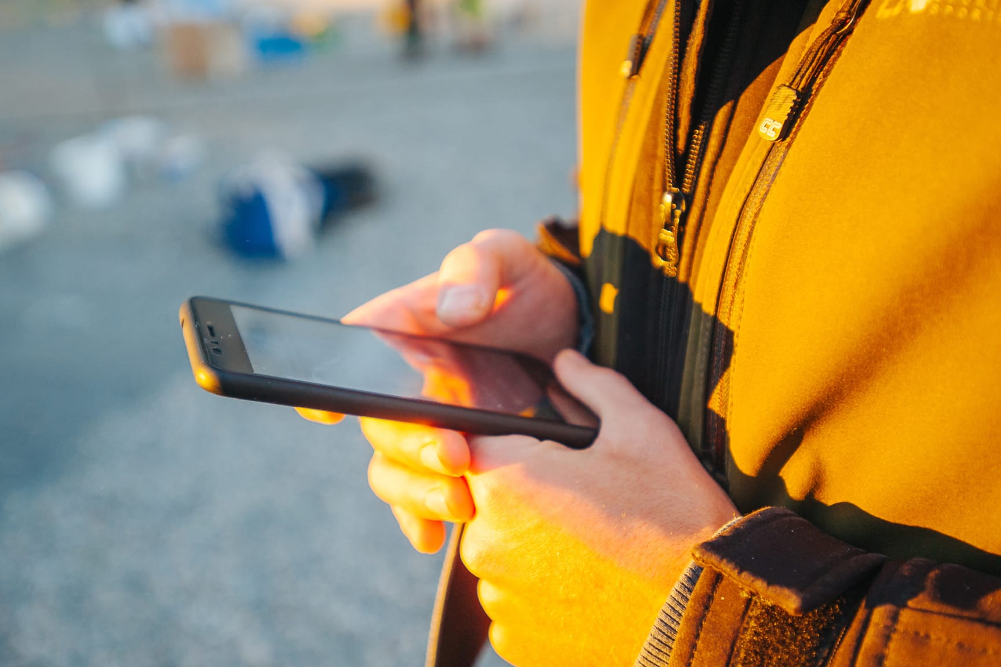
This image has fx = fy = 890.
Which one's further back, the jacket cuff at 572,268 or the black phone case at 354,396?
the jacket cuff

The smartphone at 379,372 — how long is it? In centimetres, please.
about 14.3 centimetres

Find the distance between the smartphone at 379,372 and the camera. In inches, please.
about 12.3 inches

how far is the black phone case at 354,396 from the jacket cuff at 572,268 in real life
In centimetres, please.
about 10.5 centimetres

